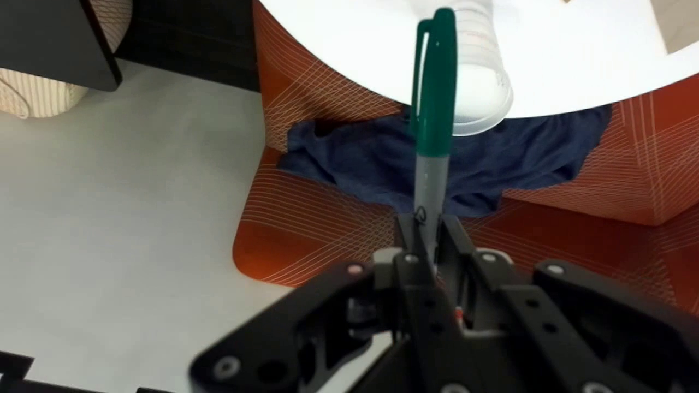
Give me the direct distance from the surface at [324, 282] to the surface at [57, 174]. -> 124.9 centimetres
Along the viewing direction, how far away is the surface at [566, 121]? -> 82.0 centimetres
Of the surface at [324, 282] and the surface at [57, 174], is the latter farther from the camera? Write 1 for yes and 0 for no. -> 1
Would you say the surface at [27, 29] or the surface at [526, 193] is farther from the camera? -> the surface at [526, 193]
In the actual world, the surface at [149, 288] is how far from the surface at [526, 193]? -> 102.3 centimetres
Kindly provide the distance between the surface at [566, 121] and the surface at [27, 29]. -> 87.8 centimetres
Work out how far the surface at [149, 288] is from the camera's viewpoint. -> 101.2 centimetres
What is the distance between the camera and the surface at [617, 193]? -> 105.1 centimetres
